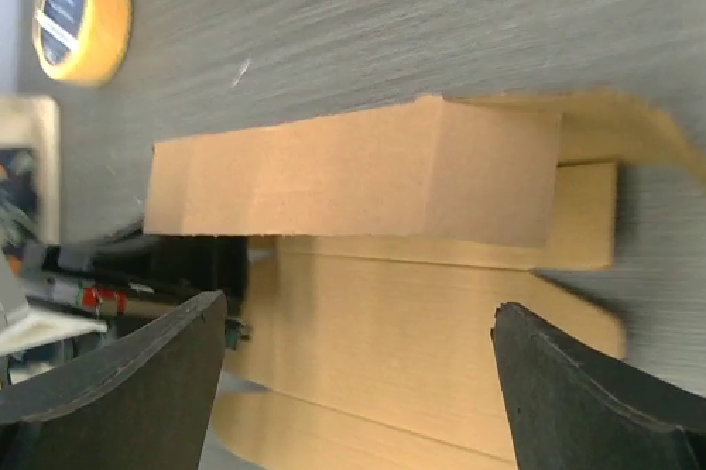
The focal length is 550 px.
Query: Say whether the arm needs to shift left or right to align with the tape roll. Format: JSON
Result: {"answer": "left"}
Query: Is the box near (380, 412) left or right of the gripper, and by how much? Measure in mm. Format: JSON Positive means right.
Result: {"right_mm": 10}
